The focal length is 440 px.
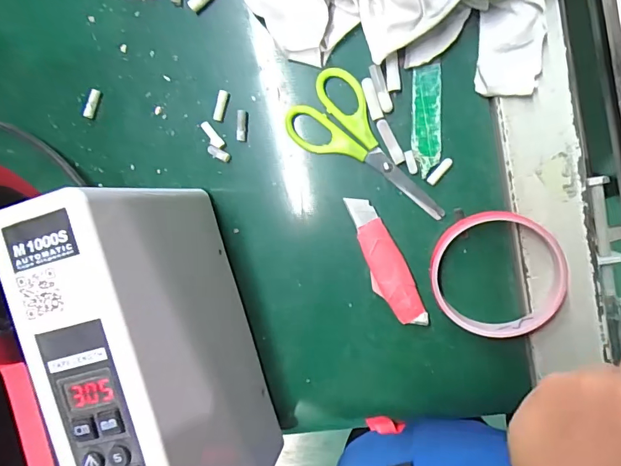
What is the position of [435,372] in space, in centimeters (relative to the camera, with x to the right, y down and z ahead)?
(9.2, 10.3, 32.3)

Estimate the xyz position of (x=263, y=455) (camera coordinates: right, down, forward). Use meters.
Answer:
(-0.031, 0.149, 0.293)

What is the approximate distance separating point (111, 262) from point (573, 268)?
0.938 ft

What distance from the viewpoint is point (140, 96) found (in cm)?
34.2

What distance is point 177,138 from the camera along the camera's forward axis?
1.116ft

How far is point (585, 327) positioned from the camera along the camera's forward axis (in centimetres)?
30.1

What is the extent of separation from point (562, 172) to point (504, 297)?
0.093 m

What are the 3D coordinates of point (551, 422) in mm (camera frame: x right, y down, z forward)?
(105, 82, 191)

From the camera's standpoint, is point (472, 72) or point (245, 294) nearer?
point (472, 72)

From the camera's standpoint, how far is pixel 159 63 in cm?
33.6

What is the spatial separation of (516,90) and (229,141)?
20.3 cm

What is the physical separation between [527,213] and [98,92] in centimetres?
33.1

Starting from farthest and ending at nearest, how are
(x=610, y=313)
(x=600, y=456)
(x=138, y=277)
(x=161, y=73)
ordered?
(x=161, y=73), (x=610, y=313), (x=138, y=277), (x=600, y=456)

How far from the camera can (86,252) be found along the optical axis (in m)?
0.197

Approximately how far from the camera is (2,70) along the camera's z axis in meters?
0.361

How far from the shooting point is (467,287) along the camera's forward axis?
1.037 feet

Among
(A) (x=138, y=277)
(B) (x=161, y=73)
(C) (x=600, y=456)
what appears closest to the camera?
(C) (x=600, y=456)

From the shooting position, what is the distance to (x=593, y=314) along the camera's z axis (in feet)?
0.980

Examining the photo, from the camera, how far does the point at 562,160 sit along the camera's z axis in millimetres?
293

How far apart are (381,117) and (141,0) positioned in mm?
203

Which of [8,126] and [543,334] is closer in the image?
[543,334]

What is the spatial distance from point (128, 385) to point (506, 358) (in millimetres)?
249

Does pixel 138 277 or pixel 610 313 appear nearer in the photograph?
pixel 138 277
